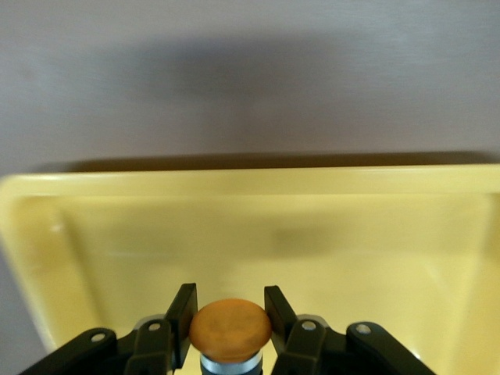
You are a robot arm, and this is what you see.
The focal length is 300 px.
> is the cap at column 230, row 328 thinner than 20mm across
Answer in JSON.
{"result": false}
